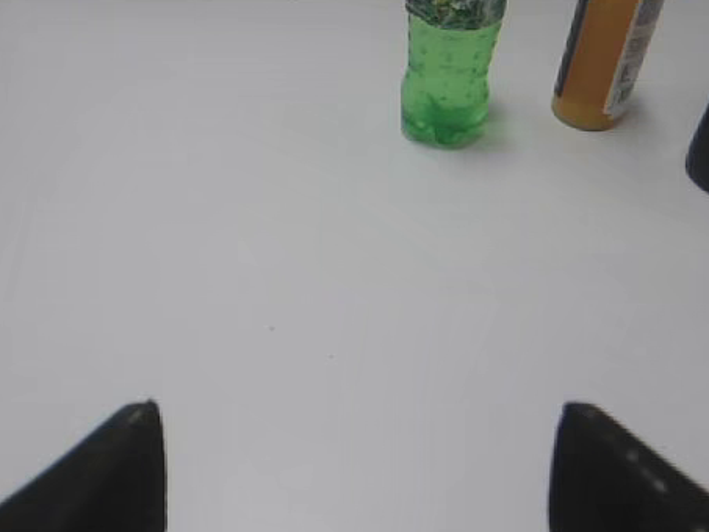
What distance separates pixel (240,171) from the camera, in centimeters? 51.5
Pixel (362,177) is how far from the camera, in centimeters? 51.1
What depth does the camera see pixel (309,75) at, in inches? 23.2
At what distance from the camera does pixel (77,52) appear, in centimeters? 60.7
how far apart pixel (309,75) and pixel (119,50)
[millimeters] 155
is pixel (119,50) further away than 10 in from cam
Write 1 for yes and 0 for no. 1
